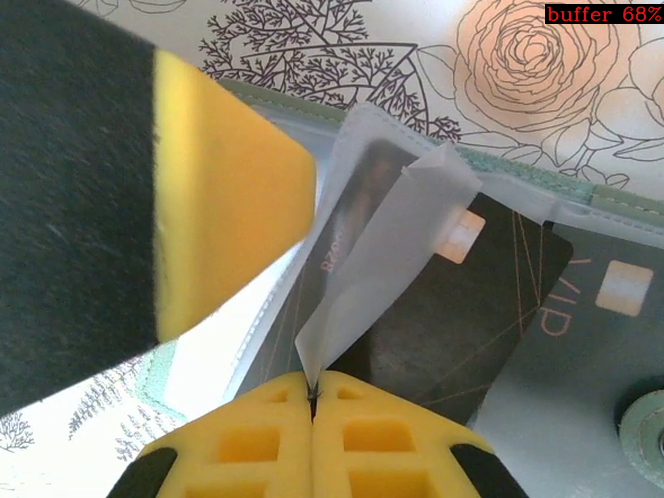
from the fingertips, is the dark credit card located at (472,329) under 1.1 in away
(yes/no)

no

